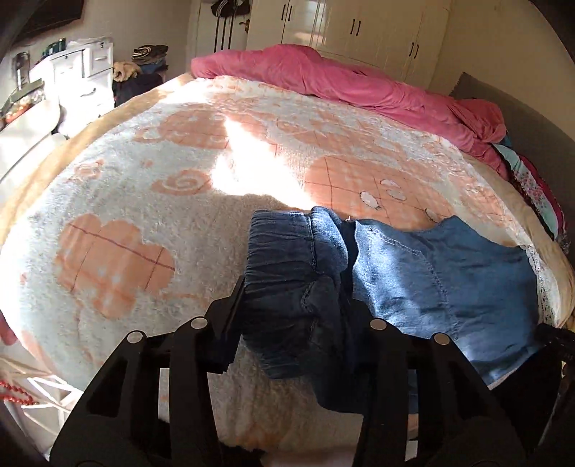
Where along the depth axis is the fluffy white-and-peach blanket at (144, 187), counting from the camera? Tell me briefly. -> Approximately 9 inches.
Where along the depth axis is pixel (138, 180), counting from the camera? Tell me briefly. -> Approximately 9 inches.
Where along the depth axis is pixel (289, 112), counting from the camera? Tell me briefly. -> Approximately 19 inches.
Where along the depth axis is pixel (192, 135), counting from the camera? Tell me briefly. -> Approximately 12 inches.
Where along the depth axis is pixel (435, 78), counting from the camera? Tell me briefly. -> Approximately 75 inches.
